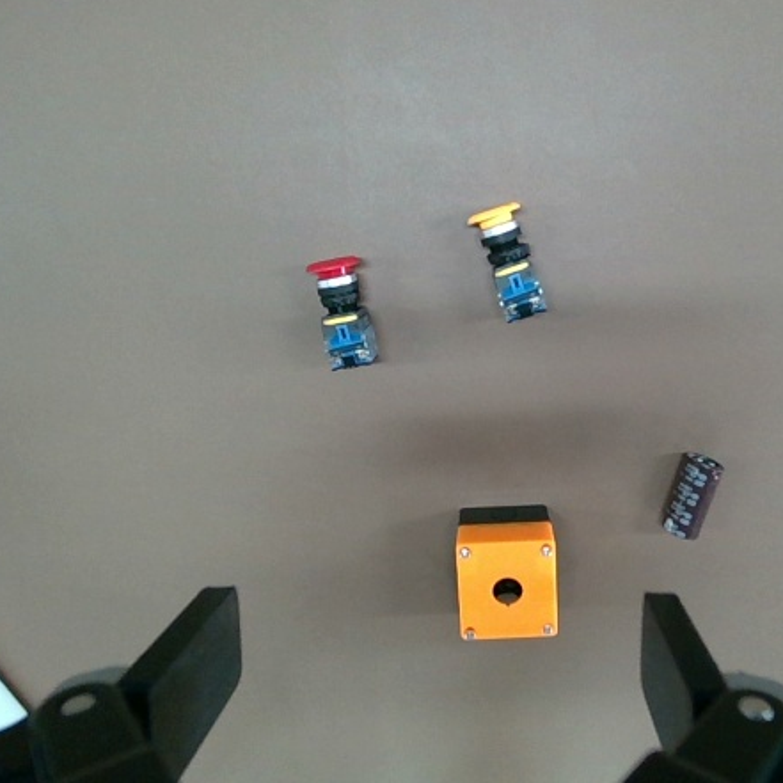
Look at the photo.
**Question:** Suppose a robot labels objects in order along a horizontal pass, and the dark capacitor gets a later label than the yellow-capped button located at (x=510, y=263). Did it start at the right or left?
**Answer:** Left.

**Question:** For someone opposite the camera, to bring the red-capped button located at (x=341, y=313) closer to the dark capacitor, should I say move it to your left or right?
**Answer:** Left.

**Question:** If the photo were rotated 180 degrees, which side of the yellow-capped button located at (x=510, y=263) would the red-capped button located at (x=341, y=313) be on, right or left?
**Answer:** Right.

